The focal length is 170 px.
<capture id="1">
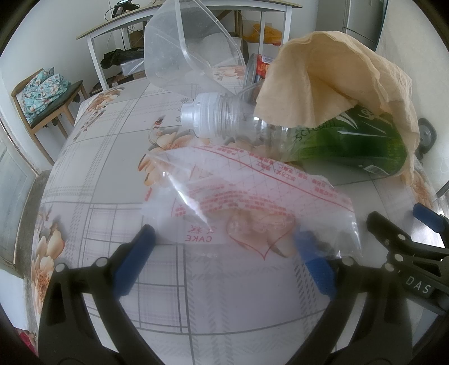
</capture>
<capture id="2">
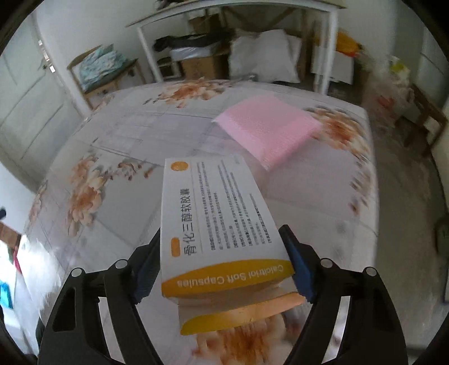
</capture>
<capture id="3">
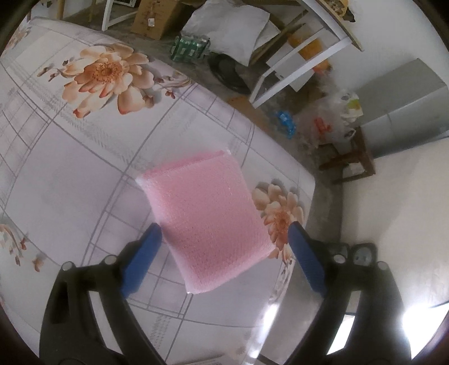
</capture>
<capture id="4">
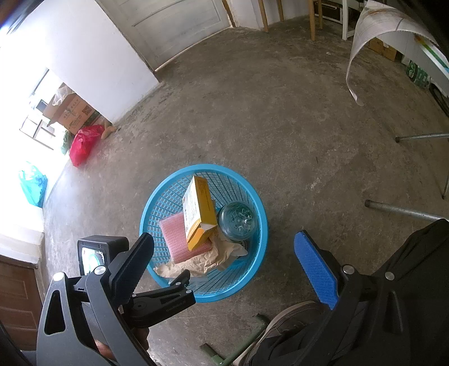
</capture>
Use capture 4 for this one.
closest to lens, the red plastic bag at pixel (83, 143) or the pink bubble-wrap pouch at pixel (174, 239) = the pink bubble-wrap pouch
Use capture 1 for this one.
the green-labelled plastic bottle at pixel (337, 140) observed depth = 11.3 centimeters
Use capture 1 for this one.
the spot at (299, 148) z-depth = 12.2 centimeters
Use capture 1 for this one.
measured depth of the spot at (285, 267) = 10.1 centimeters
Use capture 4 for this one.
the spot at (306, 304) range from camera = 31.7 centimeters
